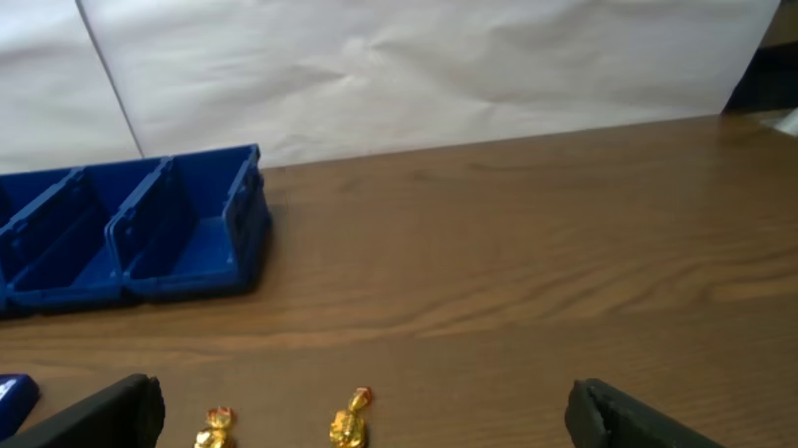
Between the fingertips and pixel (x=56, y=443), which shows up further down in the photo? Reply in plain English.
Pixel (x=56, y=443) is further down in the photo.
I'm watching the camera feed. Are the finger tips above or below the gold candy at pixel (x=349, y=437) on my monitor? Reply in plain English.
In the image, the finger tips are above the gold candy at pixel (x=349, y=437).
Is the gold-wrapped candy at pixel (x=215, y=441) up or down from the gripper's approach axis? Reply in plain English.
In the gripper's own frame, the vertical direction toward the gold-wrapped candy at pixel (x=215, y=441) is down.
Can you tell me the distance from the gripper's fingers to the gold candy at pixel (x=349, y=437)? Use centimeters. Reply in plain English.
Straight-line range from the fingertips to the gold candy at pixel (x=349, y=437): 17.7cm.
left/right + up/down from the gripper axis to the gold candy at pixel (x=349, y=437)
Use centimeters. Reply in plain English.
The sideways and vertical offset from the gripper's axis to the gold candy at pixel (x=349, y=437) is 1.4cm left and 14.6cm down.
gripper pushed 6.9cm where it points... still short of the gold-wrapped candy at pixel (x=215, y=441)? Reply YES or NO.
YES
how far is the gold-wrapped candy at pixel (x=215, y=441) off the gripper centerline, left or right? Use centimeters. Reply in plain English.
Taken left-right from the claw, the gold-wrapped candy at pixel (x=215, y=441) is located 9.4cm left.
